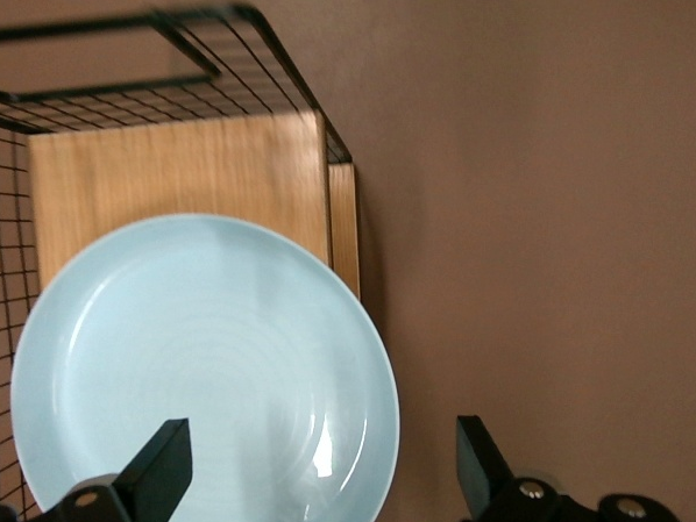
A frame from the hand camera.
From the camera, how far is the spot at pixel (233, 255) (cm)?

20.9 centimeters

Range to the spot at pixel (534, 428) (cm)?

36.4 centimeters

Say the depth of the spot at pixel (666, 211). In cm, please.

34.4 centimeters

camera to the spot at pixel (405, 223) distance pls
In cm, please.

36.7 centimeters

Distance between the spot at pixel (233, 255) and the spot at pixel (405, 223) please
In cm, please.

18.9 centimeters

Distance of the spot at pixel (292, 356) from camera < 10 centimeters? Yes or no?

no

Given 50 centimeters, is the spot at pixel (281, 430) nearer the camera than that? Yes or no?

yes

